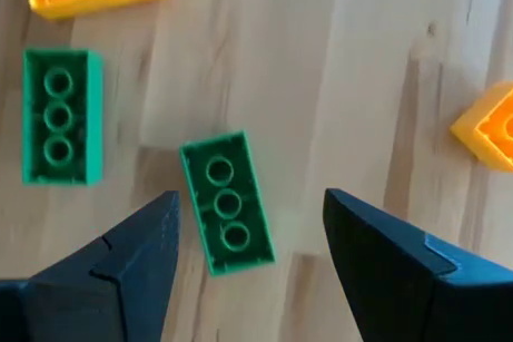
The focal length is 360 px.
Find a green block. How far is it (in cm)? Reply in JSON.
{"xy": [218, 165], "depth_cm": 17.2}
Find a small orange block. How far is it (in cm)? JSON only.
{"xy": [510, 126], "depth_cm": 17.0}
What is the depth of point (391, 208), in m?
0.192
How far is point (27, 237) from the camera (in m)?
0.192
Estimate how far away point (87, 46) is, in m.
0.190
